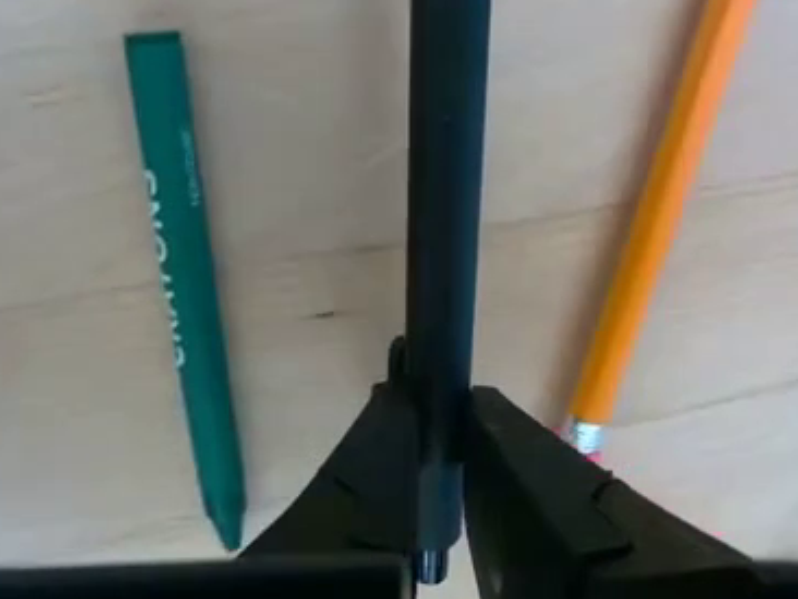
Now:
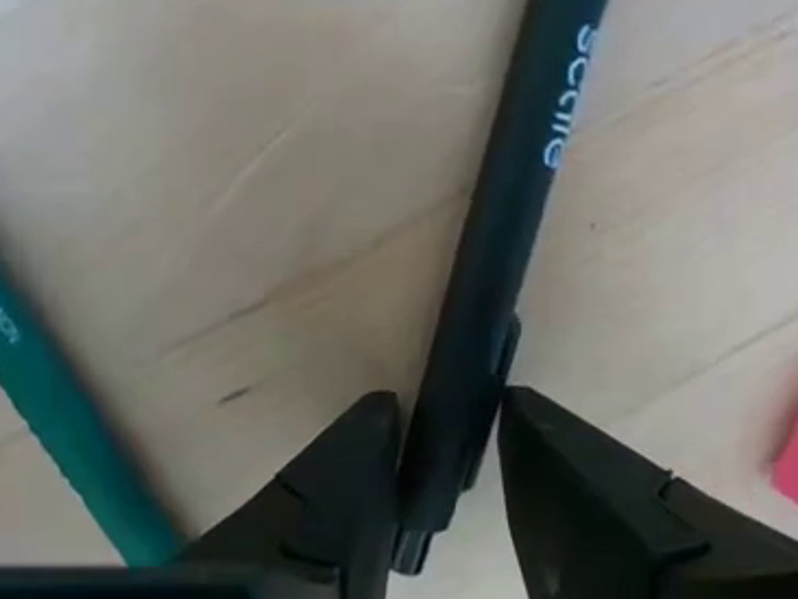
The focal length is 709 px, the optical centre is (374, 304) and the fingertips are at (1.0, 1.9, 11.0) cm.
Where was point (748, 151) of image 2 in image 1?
[756, 259]
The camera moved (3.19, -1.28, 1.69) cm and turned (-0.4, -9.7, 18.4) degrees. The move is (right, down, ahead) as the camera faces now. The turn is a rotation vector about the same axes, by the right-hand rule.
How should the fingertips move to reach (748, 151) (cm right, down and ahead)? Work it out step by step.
Same point in image 1: (756, 259)
Lens distortion: small
Corrected for the turn = (756, 259) rotated by (0.4, 9.7, -18.4) degrees = (886, 96)
Shift in x = 886 - 748 = 138 px
Pixels from centre = 886 - 374 = 512 px
Depth = (focal length × move right - pixels from centre × move ahead) / shift = (709 × 3.19 - 512 × 1.69) / 138 = (2261.71 - 865.28) / 138 = 1396.43 / 138 = 10.1 cm
Right of the camera = (x - centre x) × depth / focal length = (748 - 374) × 10.1 / 709 = 5.3 cm
Down from the camera = (y - centre y) × depth / focal length = (151 - 304) × 10.1 / 709 = -2.2 cm
Offset = (right, down, depth) - fingertips = (5.3, -2.2, 10.1) - (1.0, 1.9, 11.0) = (4.3, -4.1, -0.9) cm
If I closed now, would that point be between the fingertips? no
